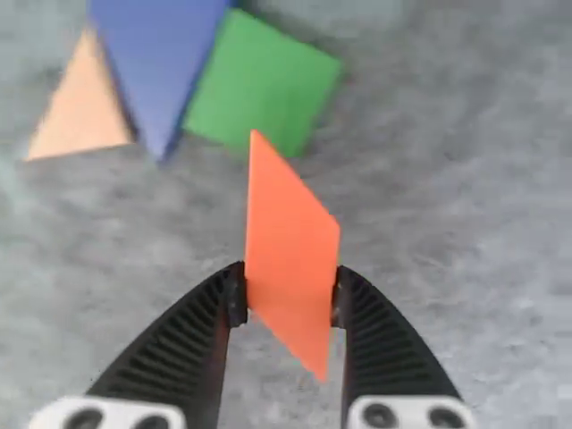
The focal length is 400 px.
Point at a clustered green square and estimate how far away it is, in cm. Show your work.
Position in the image: (264, 80)
Endpoints: (206, 67), (318, 115)
Apparent size = √((318 − 206)² + (115 − 67)²) = 122 px
True size ≈ 3.7 cm
Depth = focal length × true size ÷ apparent size = 400 × 3.7 ÷ 122 = 12.1 cm
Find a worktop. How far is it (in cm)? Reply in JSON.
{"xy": [464, 178], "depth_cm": 14.1}
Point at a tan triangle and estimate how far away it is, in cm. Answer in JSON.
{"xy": [80, 111], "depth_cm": 12.9}
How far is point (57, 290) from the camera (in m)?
0.164
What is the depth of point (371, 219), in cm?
14.8
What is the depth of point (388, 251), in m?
0.153
